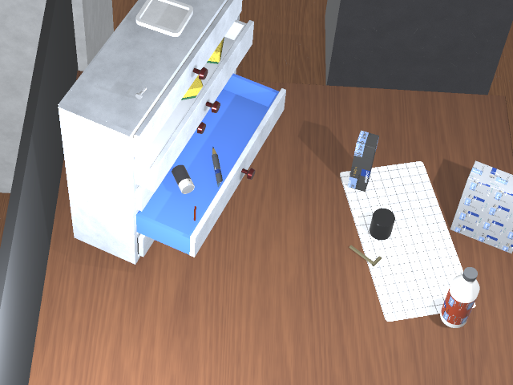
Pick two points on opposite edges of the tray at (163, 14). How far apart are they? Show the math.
Physical size ≈ 10.4 cm
Edges: (142, 7), (187, 22)
Size in pixels = √((187 − 142)² + (22 − 7)²) = 47 px
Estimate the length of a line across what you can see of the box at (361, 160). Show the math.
Physical size ≈ 4.5 cm
Edges: (353, 159), (372, 163)
Size in pixels = √((372 − 353)² + (163 − 159)²) = 19 px
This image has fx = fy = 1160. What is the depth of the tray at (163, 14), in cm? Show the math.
Depth = focal length × physical size ÷ size in pixels = 1160 × 10.4 ÷ 47 = 256.7 cm
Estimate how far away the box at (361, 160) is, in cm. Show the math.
Depth = focal length × physical size ÷ size in pixels = 1160 × 4.5 ÷ 19 = 274.7 cm
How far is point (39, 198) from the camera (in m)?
2.478
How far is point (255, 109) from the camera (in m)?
2.811
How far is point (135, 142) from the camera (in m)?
2.319
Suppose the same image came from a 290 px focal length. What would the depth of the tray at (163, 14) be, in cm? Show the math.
Depth = focal length × physical size ÷ size in pixels = 290 × 10.4 ÷ 47 = 64.2 cm
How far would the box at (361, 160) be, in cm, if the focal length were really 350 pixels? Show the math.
Depth = focal length × physical size ÷ size in pixels = 350 × 4.5 ÷ 19 = 82.9 cm
